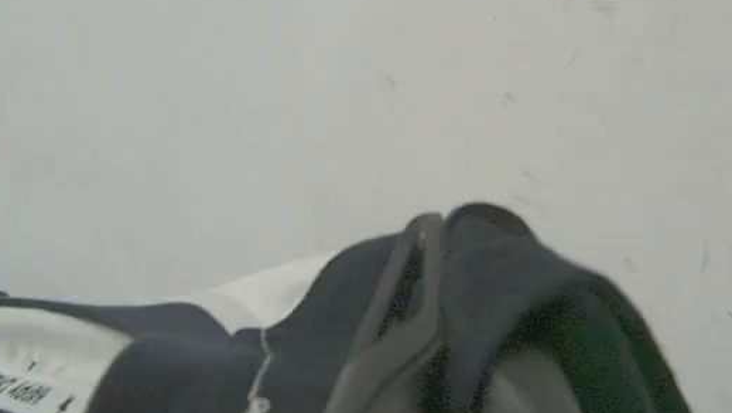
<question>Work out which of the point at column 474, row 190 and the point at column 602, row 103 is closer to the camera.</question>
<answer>The point at column 602, row 103.</answer>
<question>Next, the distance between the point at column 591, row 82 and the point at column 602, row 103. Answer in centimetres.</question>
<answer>2.0 cm.</answer>
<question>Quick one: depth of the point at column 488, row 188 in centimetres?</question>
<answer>62.6 cm.</answer>
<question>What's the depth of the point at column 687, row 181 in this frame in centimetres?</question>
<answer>51.9 cm.</answer>
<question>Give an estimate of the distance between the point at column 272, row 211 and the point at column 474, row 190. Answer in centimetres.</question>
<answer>26.4 cm.</answer>
